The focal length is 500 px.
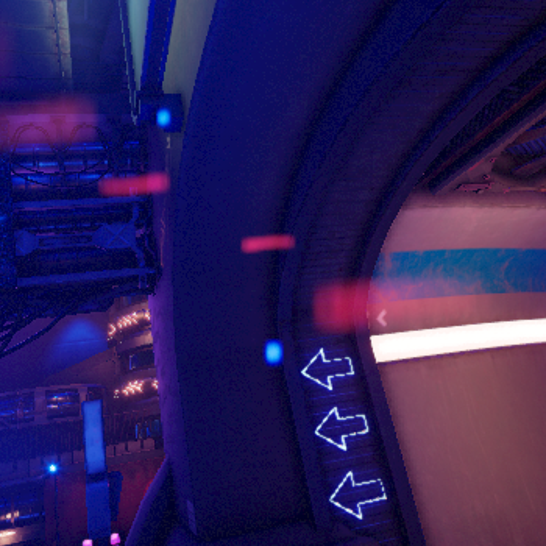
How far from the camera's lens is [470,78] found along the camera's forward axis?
871 cm

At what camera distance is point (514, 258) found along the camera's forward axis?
54.2ft

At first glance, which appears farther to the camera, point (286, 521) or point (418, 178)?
point (286, 521)

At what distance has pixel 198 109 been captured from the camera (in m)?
8.53

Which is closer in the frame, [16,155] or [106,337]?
[16,155]

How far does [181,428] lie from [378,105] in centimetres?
854

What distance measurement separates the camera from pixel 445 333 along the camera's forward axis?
16289 millimetres

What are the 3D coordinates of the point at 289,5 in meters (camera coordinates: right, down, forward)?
(0.21, -3.77, 6.72)

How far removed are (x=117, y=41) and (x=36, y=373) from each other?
32.5 m

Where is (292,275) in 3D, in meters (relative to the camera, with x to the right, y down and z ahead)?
(0.39, 0.00, 12.32)

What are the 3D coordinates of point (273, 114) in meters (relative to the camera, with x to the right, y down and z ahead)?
(-0.03, -3.00, 9.18)

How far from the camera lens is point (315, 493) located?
1211 centimetres

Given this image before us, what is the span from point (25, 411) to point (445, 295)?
26.0 m

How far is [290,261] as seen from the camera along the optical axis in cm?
1198

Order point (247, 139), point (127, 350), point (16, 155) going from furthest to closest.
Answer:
point (127, 350) > point (16, 155) > point (247, 139)

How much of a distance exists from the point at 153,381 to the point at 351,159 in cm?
2751

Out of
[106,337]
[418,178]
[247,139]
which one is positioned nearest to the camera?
[247,139]

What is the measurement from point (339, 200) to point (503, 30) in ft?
15.5

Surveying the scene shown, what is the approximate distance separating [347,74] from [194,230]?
15.7 feet

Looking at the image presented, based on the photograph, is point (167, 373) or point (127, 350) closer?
point (167, 373)

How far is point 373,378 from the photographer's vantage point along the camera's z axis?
1345cm

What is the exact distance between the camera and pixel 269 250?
1230 cm

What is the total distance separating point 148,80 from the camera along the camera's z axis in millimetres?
8583
